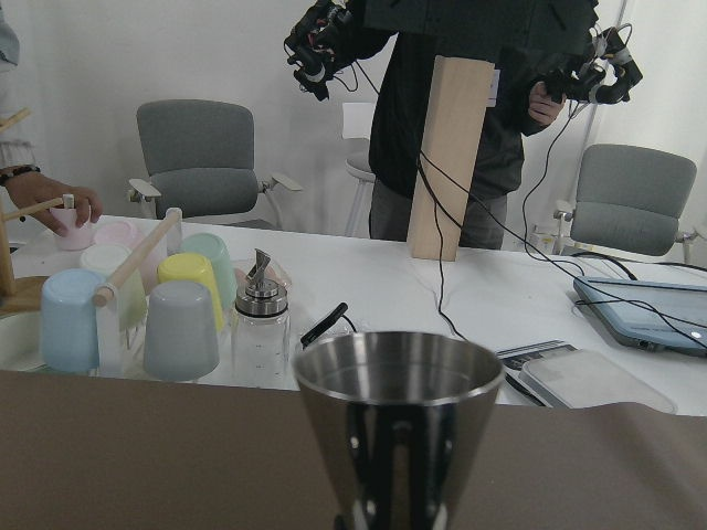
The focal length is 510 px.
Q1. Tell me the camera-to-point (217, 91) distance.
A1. 214.8 cm

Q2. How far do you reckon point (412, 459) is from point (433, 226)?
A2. 89.7 cm

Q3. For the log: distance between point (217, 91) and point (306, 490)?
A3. 206.0 cm

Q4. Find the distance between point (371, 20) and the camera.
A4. 87.1 cm

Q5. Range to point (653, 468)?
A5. 43.2 cm

